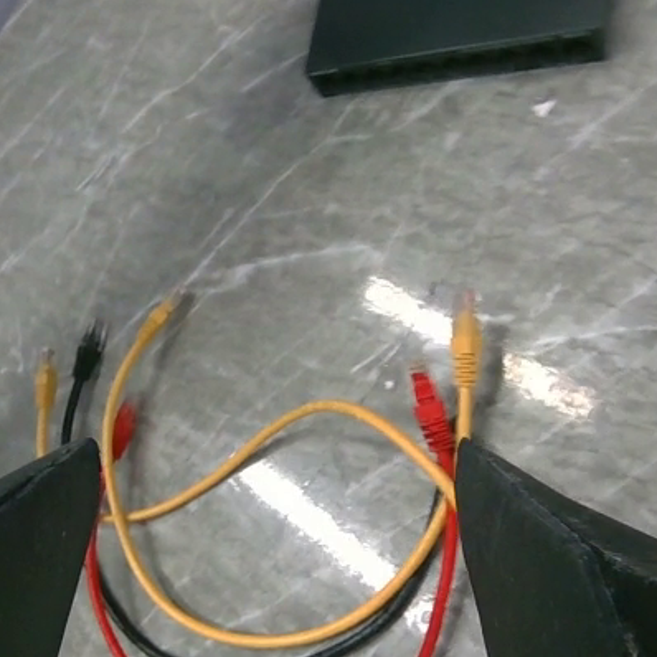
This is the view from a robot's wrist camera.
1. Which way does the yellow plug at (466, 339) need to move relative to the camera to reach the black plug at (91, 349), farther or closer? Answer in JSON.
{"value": "farther"}
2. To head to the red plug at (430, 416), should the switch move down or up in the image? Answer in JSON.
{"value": "down"}
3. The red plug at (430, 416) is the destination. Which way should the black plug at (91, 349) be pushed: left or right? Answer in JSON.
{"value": "right"}
